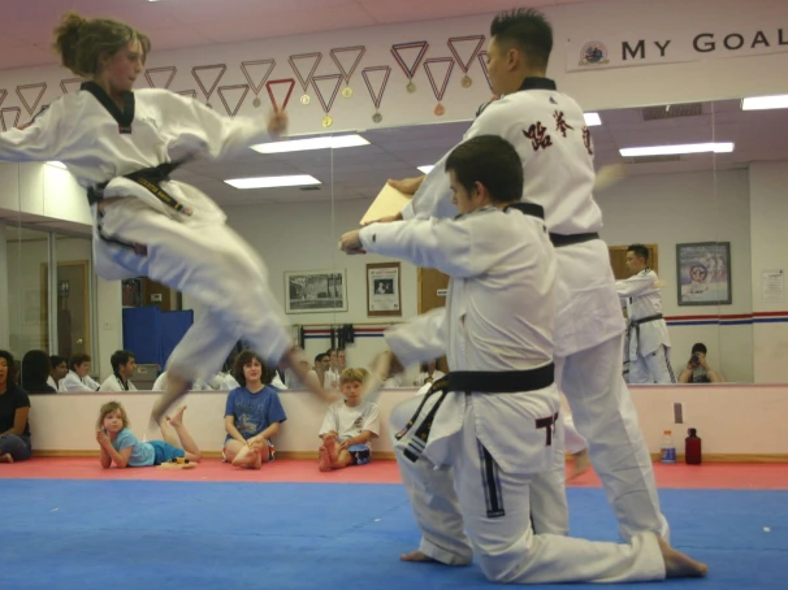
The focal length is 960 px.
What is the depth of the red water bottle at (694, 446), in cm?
728.5
